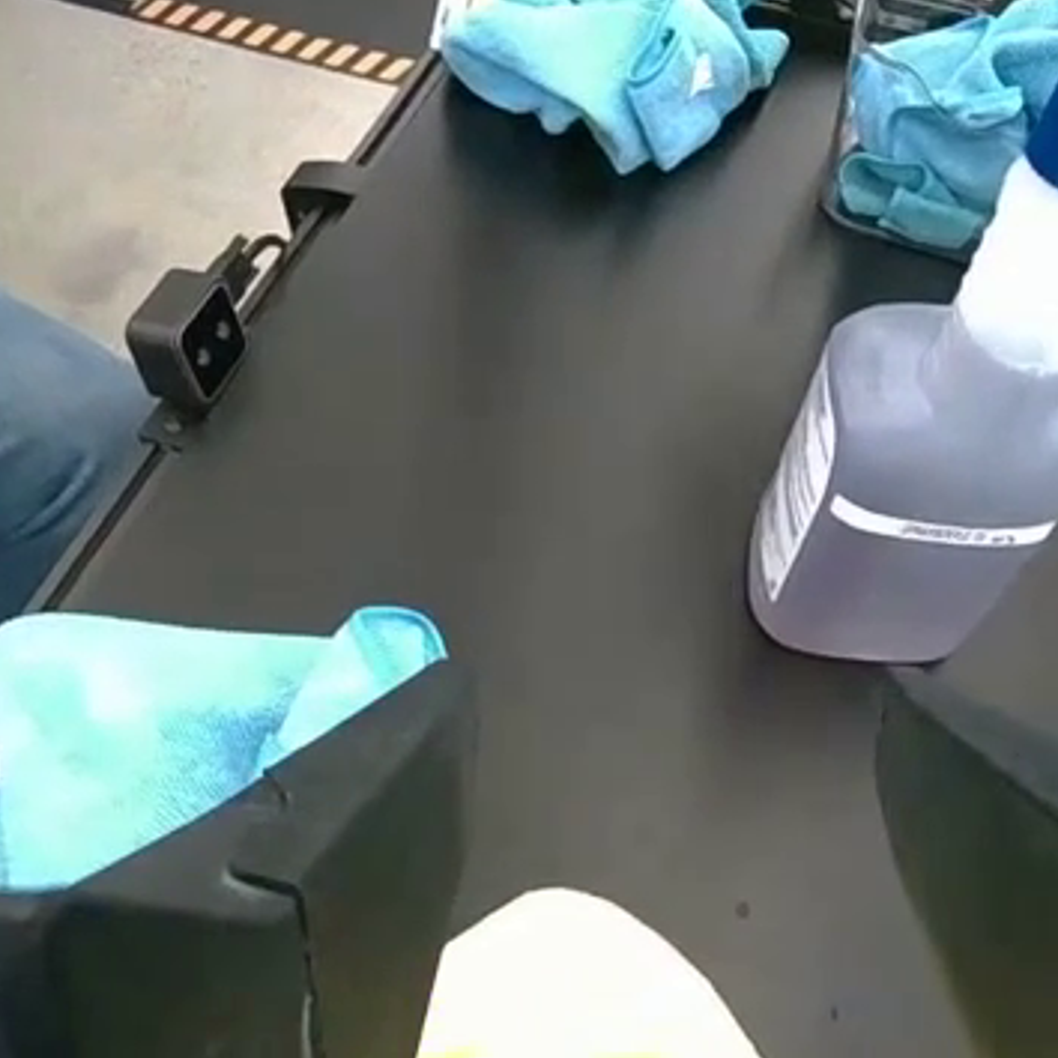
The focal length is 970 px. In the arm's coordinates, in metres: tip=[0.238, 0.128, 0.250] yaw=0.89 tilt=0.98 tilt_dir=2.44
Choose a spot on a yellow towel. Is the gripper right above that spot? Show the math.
Yellow towel: at (575, 990)
Going straight down, the gripper lands at: (621, 977)
Offset right in the picture ≈ -0.011 m
Offset up in the picture ≈ -0.004 m
Picture right, in the arm's axes = (cos(yaw), sin(yaw)) = (cos(0.89), sin(0.89)) = (0.629, 0.777)
Picture up, in the arm's axes = (-sin(yaw), cos(yaw)) = (-0.777, 0.629)
Move = offset right · picture right + offset up · picture up = -0.011 · (0.629, 0.777) + (-0.004) · (-0.777, 0.629) = (-0.004, -0.011) m
Target = tip + move = (0.238, 0.128) + (-0.004, -0.011) = (0.234, 0.117) m
Distance to move = √((-0.004)² + (-0.011)²) = 0.012 m
Lined up (within 0.02 m)? 0.012 < 0.02, so yes
